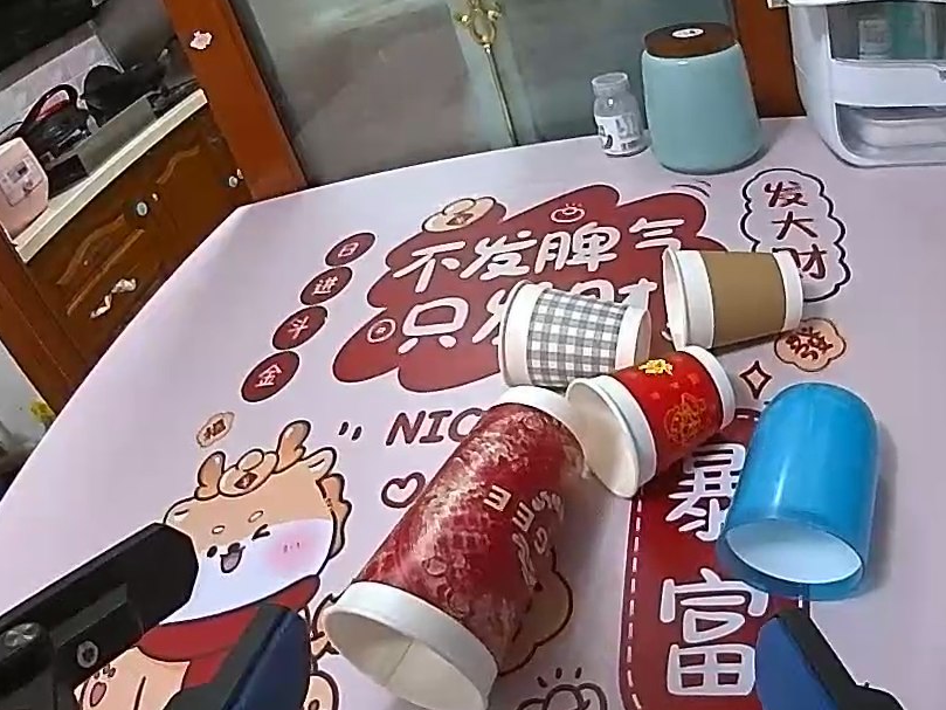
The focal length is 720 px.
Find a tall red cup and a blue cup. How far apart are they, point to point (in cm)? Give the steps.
Tall red cup: at (432, 619), depth ≈ 30.1 cm
Blue cup: at (795, 535), depth ≈ 32.9 cm
Offset in the image plane ≈ 17.3 cm
Depth offset = 32.9 − 30.1 = 2.8 cm
Total distance = √(offset in the image plane² + depth offset²) = √(17.3² + 2.8²) = 17.5 cm
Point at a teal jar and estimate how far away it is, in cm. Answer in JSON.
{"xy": [698, 96], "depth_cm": 62.0}
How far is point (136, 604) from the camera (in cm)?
12.9
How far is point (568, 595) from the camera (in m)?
0.382
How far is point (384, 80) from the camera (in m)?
0.850
